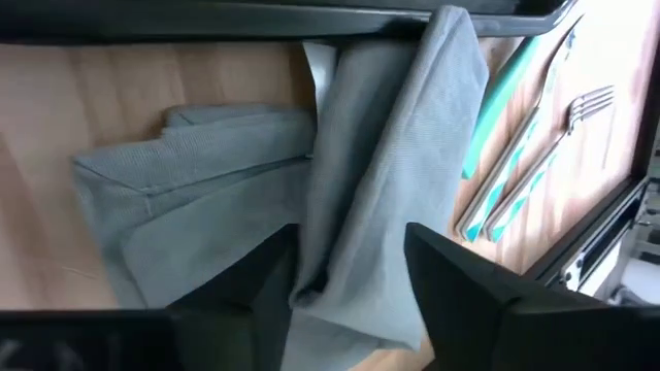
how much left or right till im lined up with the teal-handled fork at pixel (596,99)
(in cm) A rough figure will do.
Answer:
right by 28cm
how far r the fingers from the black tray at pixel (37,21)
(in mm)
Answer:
97mm
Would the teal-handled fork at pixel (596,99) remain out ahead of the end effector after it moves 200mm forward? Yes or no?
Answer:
yes
